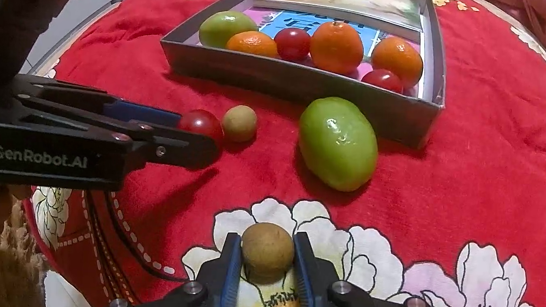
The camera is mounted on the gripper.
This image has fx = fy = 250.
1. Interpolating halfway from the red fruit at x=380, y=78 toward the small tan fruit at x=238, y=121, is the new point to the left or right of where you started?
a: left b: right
a
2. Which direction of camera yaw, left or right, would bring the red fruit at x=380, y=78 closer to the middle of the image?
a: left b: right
b
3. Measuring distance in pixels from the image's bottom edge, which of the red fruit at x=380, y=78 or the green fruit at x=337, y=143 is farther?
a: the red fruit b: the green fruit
a
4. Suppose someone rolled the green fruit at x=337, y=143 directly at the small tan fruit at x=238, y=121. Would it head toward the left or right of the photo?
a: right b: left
b
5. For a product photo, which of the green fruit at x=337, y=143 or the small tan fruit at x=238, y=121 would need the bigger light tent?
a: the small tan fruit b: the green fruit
b
